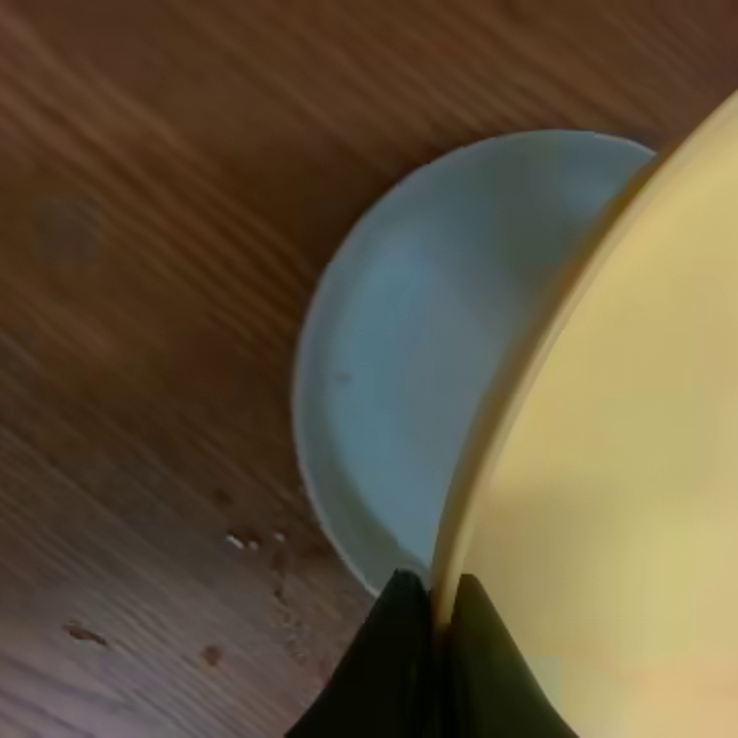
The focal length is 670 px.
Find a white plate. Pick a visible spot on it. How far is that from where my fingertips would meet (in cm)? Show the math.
Where the fingertips would meet: pixel (428, 605), depth ≈ 9.5 cm
White plate: pixel (388, 351), depth ≈ 22.8 cm
Ahead = object depth − fingertip depth = 22.8 − 9.5 = 13.3 cm
Right of the fingertips ≈ -1.5 cm
Down from the fingertips ≈ -4.0 cm
Straight-line distance = √(ahead² + right² + down²) = √(13.3² + (-1.5)² + (-4.0)²) = 14.0 cm
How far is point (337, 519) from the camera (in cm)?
22.4
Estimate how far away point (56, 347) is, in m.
0.22
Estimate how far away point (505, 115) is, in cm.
24.8
